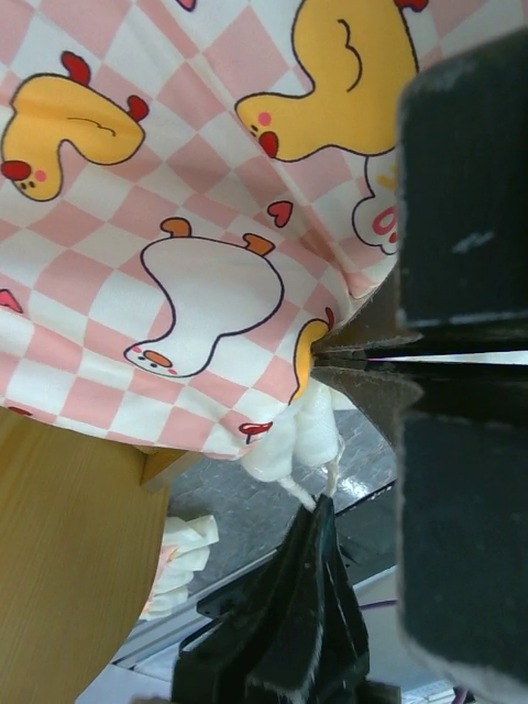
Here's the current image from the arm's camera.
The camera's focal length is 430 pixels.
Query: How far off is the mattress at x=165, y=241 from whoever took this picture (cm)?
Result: 12.4
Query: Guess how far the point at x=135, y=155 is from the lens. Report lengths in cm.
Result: 13.1
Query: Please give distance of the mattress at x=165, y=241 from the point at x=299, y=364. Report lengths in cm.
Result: 5.3
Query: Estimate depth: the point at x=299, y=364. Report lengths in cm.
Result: 12.7
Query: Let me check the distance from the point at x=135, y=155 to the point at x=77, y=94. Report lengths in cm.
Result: 2.2
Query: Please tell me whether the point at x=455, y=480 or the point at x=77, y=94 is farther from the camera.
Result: point at x=77, y=94
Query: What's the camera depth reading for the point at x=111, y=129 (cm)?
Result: 12.8
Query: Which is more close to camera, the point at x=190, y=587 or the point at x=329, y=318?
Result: point at x=329, y=318
